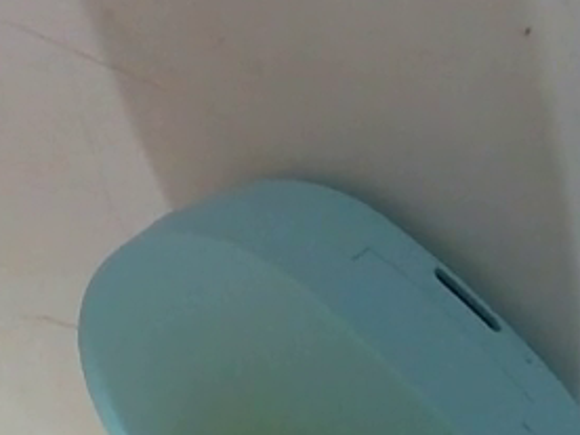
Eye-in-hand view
Can you tell how far the surface at x=118, y=110 is from the camera? Report lengths in centimeters.
Close to 10.9 cm.
Can you tell how far the light blue case @ x=356, y=394 is from the camera? Report lengths in centimeters.
Close to 7.4 cm.
Can you tell how far the surface at x=108, y=200 is from the camera? Report lengths in centimeters.
Close to 11.6 cm.
Can you tell how far the surface at x=175, y=194 is from the camera? Report lengths in centimeters.
Close to 10.9 cm.
Can you tell how far the surface at x=118, y=242 is from the camera? Report lengths in centimeters.
Close to 11.8 cm.
